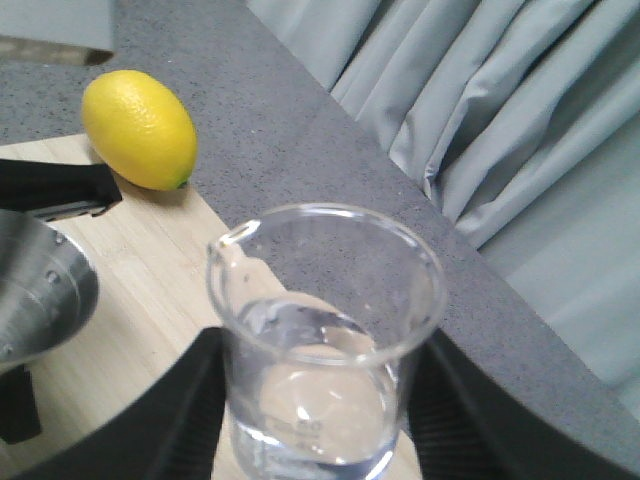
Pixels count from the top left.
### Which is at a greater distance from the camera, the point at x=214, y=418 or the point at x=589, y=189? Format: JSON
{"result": "point at x=589, y=189"}

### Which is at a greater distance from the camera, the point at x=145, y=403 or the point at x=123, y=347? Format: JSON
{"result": "point at x=123, y=347"}

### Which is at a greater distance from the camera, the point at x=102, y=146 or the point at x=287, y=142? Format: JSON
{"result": "point at x=287, y=142"}

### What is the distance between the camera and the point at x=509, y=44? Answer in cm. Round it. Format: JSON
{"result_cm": 50}

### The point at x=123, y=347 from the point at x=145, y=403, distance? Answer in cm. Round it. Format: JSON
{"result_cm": 20}

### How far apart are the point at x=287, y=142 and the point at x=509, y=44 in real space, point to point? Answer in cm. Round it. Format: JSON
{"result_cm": 25}

